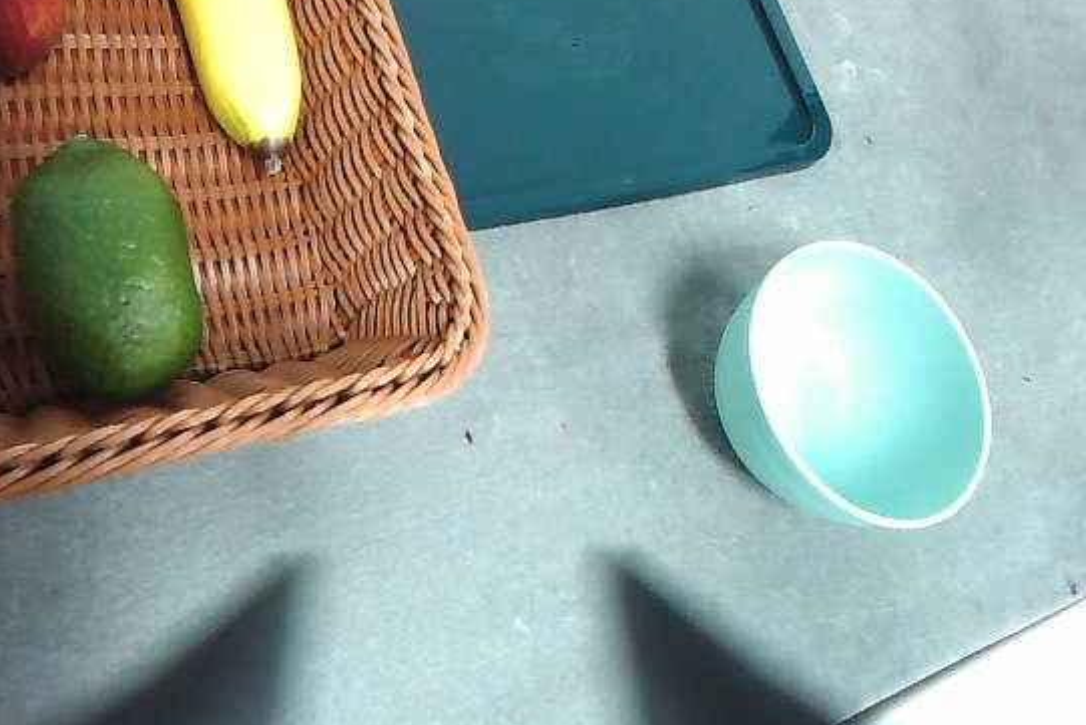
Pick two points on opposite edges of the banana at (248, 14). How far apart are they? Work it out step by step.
Real span ≈ 3.8 cm
Edge pixels: (186, 29), (288, 5)
Span in pixels = √((288 − 186)² + (29 − 5)²) = 105 px
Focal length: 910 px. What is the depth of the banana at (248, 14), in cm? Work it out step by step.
Depth = focal length × real span / span in pixels = 910 × 3.8 / 105 = 32.9 cm
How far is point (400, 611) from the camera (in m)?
0.326
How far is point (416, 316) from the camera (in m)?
0.313
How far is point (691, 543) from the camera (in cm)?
38.0
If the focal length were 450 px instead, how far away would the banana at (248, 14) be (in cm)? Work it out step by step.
Depth = focal length × real span / span in pixels = 450 × 3.8 / 105 = 16.3 cm
